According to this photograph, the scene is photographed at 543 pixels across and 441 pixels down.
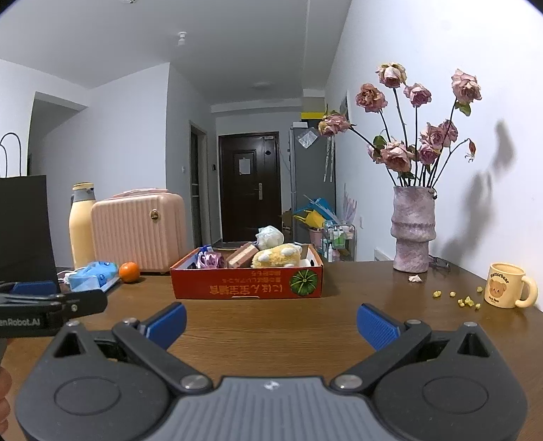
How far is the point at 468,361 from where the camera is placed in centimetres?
4.9

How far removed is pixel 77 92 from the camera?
8.436 feet

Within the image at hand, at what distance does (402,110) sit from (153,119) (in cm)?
276.0

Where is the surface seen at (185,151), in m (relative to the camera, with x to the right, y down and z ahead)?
(-1.209, -0.995, 3.497)

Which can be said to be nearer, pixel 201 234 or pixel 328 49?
pixel 328 49

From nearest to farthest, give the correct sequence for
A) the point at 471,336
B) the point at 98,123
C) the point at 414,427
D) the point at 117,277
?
the point at 414,427 → the point at 471,336 → the point at 117,277 → the point at 98,123

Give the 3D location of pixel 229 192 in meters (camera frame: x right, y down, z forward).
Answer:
(-0.827, -0.554, 5.103)

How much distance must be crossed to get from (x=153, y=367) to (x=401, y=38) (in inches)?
55.47

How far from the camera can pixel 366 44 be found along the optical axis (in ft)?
4.635

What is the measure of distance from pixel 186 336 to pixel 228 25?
2.824 metres

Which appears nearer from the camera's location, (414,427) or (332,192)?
(414,427)

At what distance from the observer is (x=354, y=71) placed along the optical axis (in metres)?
1.849

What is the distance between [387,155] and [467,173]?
1.191 feet

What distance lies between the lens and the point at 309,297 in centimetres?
53.7

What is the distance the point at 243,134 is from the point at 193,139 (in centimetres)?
119.6

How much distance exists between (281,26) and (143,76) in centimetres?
183.3

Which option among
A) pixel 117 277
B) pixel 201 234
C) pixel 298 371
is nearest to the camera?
pixel 298 371

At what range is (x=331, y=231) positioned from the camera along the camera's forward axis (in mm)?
2212

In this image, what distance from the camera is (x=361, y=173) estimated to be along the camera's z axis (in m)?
2.020

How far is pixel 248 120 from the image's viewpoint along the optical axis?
4.890 m

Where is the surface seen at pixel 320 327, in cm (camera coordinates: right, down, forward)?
(8.3, 17.8, 41.1)

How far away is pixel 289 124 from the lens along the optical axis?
4870 mm

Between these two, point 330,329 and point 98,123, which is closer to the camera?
point 330,329
